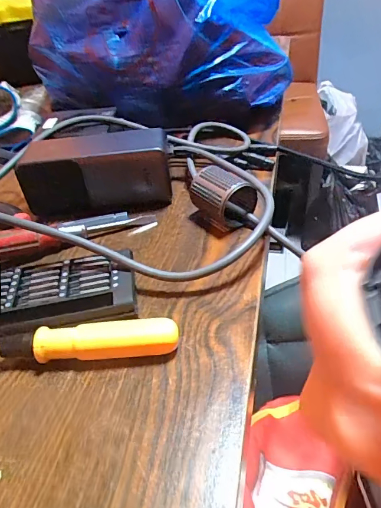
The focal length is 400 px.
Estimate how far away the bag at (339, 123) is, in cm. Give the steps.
Edge pixels: (329, 81), (343, 166)
Real span: about 33.8 cm
Apparent span = sqrt((343 - 329)^2 + (166 - 81)^2) = 86 px
Depth = focal length * real span / apparent span = 400 * 33.8 / 86 = 157.2 cm
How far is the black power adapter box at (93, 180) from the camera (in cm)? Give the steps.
Edge pixels: (17, 181), (168, 163)
Real span: about 13.6 cm
Apparent span = sqrt((168 - 17)^2 + (181 - 163)^2) = 152 px
Depth = focal length * real span / apparent span = 400 * 13.6 / 152 = 35.8 cm
